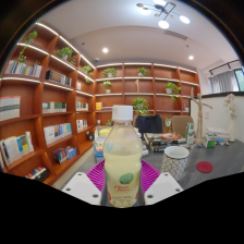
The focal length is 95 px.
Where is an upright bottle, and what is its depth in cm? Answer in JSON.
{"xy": [122, 152], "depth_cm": 9.7}
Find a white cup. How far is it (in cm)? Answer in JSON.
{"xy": [176, 162], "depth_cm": 19.7}
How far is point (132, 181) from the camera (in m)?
0.101
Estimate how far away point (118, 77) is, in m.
2.295
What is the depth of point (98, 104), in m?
2.547
